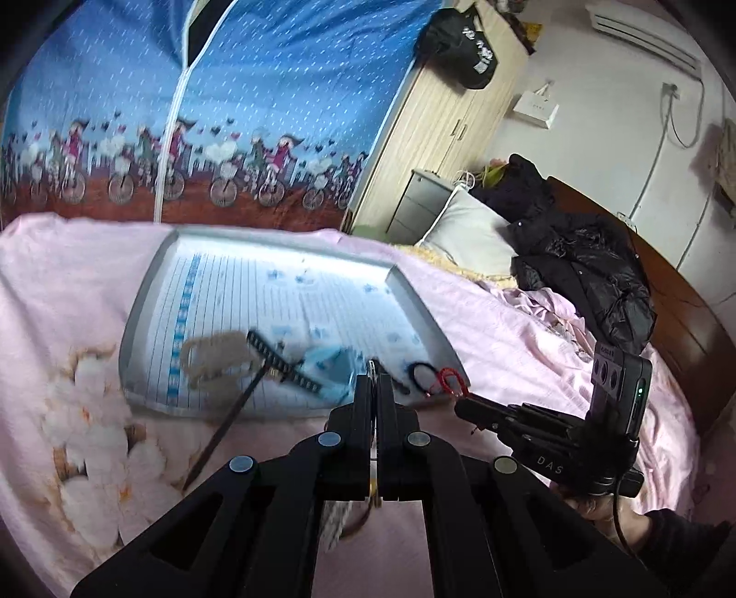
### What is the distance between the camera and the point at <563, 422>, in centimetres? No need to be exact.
Around 20 centimetres.

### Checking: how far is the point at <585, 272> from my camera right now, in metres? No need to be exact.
Around 0.70 metres.

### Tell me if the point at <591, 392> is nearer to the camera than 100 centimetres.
Yes.

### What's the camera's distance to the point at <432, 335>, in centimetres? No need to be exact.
I'd say 38 centimetres.

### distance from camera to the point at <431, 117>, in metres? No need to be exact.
About 1.05 metres.

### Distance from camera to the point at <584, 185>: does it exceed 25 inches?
Yes.

